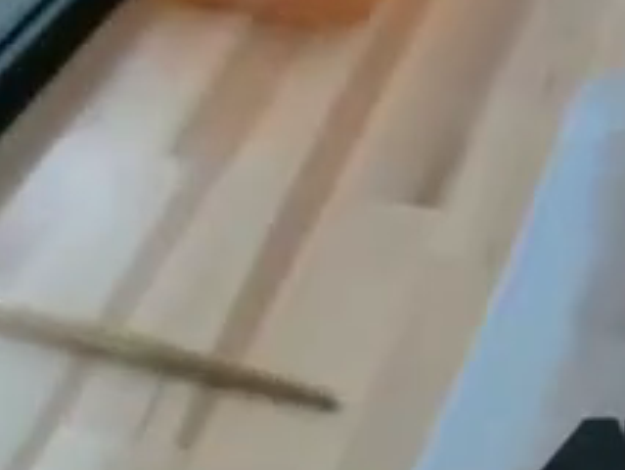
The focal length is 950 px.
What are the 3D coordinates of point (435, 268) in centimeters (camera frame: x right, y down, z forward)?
(4.2, 1.1, 32.4)

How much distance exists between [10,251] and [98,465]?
0.342ft

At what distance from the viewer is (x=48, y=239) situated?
36.8cm

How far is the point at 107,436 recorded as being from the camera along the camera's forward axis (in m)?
0.301

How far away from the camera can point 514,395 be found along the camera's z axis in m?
0.282

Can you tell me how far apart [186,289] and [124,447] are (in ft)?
0.204

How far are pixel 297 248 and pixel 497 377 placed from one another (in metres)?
0.091

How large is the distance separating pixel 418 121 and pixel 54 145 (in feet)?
0.467

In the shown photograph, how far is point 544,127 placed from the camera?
0.367 meters

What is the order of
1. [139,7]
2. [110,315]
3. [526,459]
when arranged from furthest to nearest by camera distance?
[139,7]
[110,315]
[526,459]

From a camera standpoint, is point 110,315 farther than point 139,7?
No

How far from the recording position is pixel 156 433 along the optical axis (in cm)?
29.8

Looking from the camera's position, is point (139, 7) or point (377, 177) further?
point (139, 7)

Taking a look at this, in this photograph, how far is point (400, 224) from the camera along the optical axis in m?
0.342

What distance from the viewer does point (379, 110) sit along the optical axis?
0.391m

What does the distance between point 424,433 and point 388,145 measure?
0.440ft

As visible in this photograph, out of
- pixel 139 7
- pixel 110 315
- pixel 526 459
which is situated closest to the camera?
pixel 526 459

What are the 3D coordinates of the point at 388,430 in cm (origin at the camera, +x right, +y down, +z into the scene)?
(2.3, 5.8, 28.2)

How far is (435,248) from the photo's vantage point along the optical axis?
1.086 feet

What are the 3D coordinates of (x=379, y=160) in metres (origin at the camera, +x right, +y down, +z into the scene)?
(0.027, -0.028, 0.369)

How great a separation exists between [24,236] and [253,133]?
0.091 metres

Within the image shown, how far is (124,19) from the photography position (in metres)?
0.466
